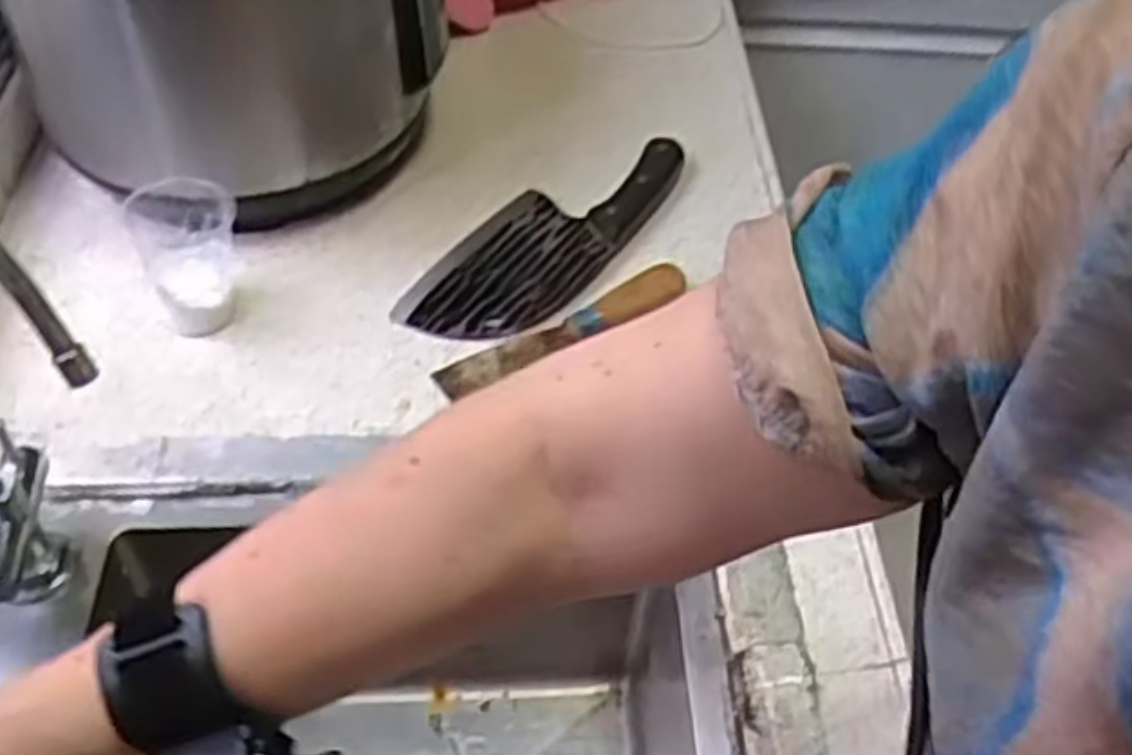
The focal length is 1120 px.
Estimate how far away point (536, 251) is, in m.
0.766
